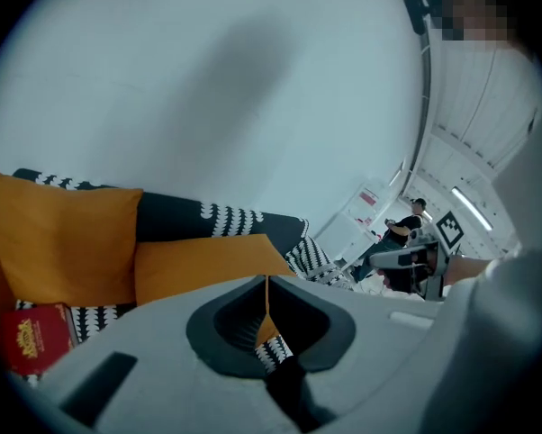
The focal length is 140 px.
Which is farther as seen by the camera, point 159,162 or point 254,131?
point 254,131

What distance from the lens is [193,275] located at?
30.9 centimetres

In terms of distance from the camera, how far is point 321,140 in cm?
57.5

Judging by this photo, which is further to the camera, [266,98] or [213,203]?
[213,203]

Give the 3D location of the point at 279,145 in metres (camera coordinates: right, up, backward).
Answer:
(0.034, 0.281, -0.491)

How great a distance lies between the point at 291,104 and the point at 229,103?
22.3 centimetres

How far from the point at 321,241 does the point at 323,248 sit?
7.0 centimetres

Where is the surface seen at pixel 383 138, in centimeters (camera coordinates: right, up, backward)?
(97.2, 66.7, -87.0)

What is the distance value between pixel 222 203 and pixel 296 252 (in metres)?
0.695

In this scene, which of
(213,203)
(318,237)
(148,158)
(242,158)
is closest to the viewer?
(148,158)

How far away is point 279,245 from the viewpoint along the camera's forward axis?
86.8cm

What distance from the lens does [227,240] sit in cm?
46.6

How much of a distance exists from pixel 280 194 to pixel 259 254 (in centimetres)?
33.9

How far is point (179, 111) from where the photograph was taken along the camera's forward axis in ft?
0.836

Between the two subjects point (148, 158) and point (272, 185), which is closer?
point (148, 158)

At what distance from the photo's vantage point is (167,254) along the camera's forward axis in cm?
32.2

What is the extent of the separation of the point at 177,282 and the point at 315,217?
3.448 feet

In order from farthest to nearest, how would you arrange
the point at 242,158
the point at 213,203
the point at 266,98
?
the point at 213,203 → the point at 242,158 → the point at 266,98

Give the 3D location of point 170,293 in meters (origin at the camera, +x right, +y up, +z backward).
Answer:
(-0.229, -0.178, -0.248)

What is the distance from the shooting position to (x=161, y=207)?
36.7cm

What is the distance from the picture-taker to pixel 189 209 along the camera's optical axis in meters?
0.434

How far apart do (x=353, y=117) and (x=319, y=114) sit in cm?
28.2

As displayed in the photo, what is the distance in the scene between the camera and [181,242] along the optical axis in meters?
0.374
